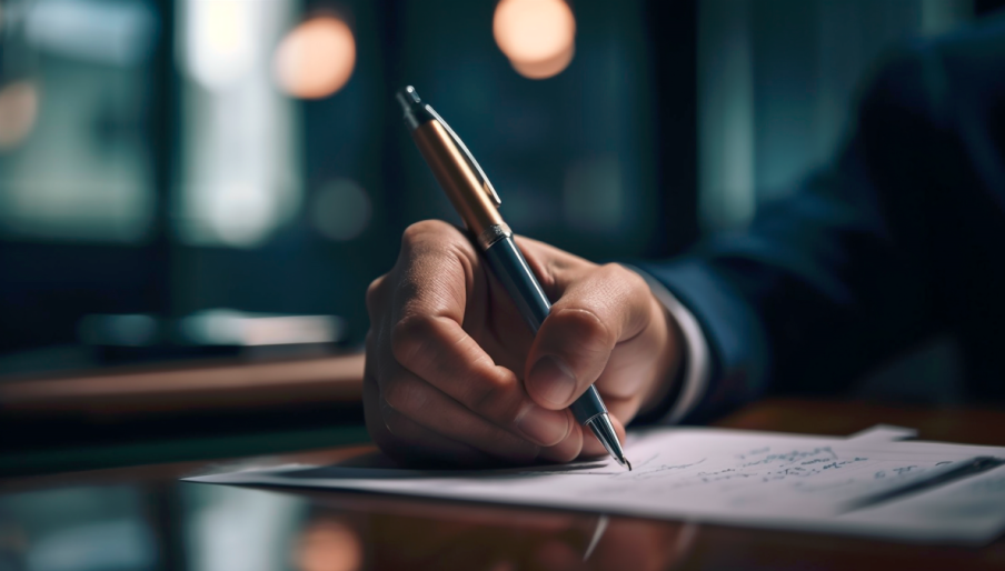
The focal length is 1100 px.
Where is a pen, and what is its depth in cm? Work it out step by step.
Pixel: (496, 239)
Opposite edges: (406, 89), (629, 469)
Size in the image = √((629 - 406)² + (469 - 89)²) = 441 px
True size ≈ 13.2 cm
Distance from the camera = focal length × true size / size in the image = 1100 × 13.2 / 441 = 32.9 cm
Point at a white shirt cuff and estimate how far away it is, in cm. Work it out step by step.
Pixel: (690, 351)
Opposite edges: (647, 273), (696, 404)
Size in the image = √((696 - 647)² + (404 - 273)²) = 140 px
True size ≈ 5.2 cm
Distance from the camera = focal length × true size / size in the image = 1100 × 5.2 / 140 = 40.9 cm
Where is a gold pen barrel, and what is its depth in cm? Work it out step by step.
Pixel: (456, 178)
Opposite edges: (421, 124), (489, 228)
Size in the image = √((489 - 421)² + (228 - 124)²) = 124 px
True size ≈ 3.7 cm
Distance from the camera = focal length × true size / size in the image = 1100 × 3.7 / 124 = 32.8 cm
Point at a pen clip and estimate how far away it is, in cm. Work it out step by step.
Pixel: (469, 159)
Opposite edges: (430, 106), (500, 204)
Size in the image = √((500 - 430)² + (204 - 106)²) = 120 px
True size ≈ 3.7 cm
Distance from the camera = focal length × true size / size in the image = 1100 × 3.7 / 120 = 33.9 cm
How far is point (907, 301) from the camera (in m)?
0.561
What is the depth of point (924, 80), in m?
0.591
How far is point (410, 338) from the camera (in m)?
0.291
